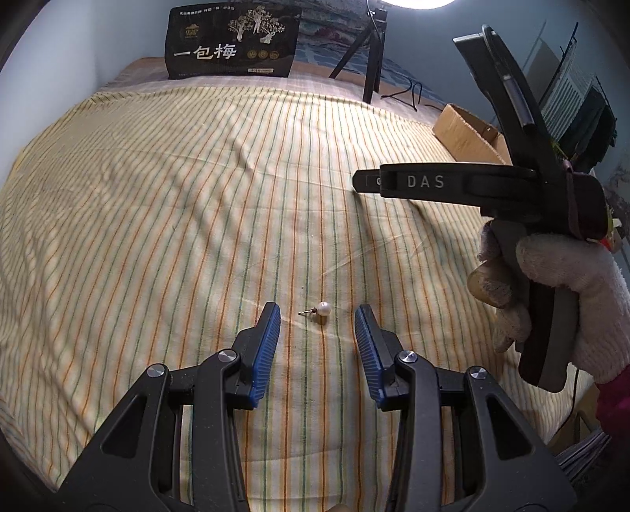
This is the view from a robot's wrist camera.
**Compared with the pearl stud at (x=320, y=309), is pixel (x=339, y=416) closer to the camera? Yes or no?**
yes

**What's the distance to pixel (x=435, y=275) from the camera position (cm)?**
about 16.8 cm

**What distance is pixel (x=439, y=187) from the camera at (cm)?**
about 9.9 cm

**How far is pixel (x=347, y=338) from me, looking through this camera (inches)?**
about 5.0 in

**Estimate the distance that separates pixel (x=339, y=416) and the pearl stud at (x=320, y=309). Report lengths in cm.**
about 6.1 cm

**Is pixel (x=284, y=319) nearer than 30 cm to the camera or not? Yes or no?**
yes

